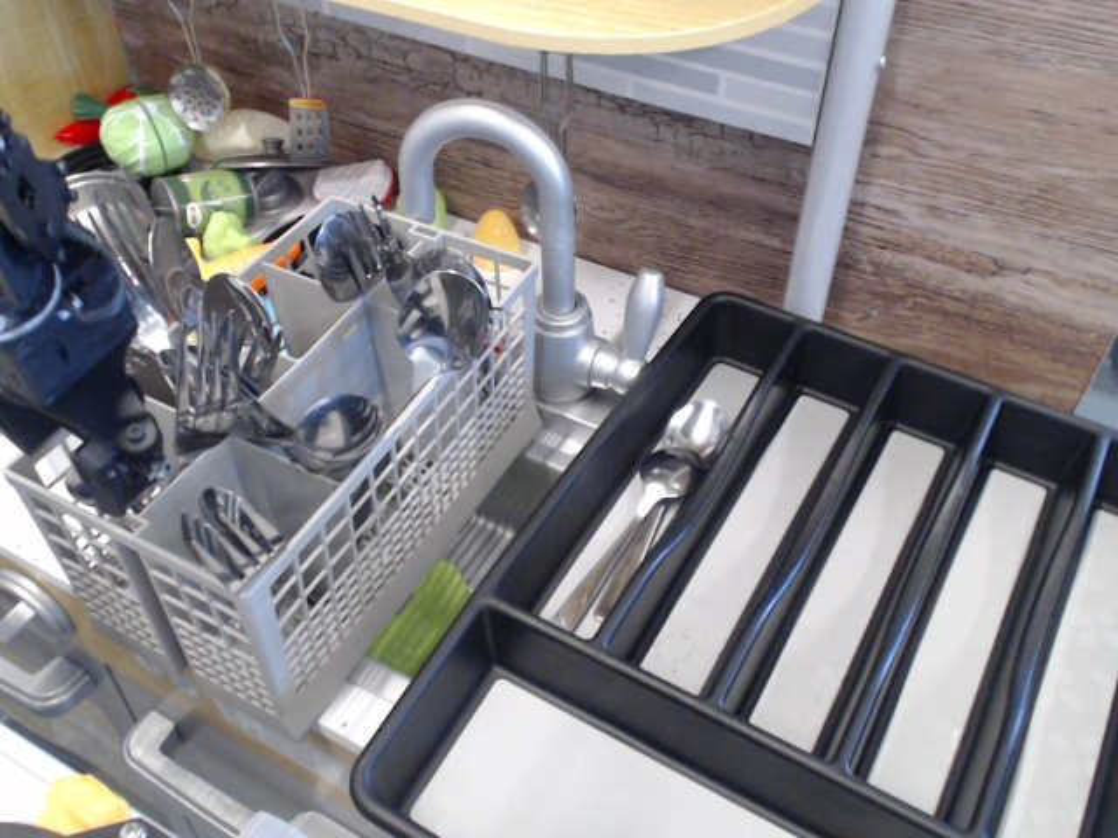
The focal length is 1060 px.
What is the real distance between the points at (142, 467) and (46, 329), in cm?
5.9
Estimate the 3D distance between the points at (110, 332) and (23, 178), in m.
0.078
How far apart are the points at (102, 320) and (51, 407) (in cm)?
3.4
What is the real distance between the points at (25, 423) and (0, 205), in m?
0.150
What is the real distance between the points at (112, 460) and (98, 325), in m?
0.048
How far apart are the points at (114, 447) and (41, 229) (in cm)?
8.6
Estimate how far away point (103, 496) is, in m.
0.393
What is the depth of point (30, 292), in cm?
33.1
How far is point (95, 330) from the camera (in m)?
0.367
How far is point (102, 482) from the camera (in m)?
0.379
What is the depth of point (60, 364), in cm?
36.0
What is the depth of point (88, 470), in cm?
37.6
